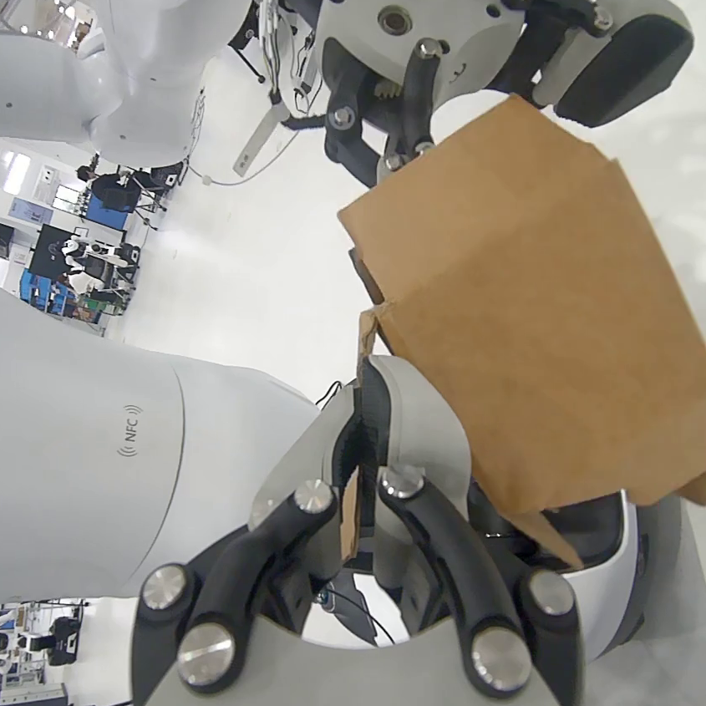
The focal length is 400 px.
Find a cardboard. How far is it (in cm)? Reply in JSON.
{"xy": [516, 269], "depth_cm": 11.5}
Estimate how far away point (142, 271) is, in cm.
460.5
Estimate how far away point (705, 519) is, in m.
0.220
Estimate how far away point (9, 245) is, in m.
4.499
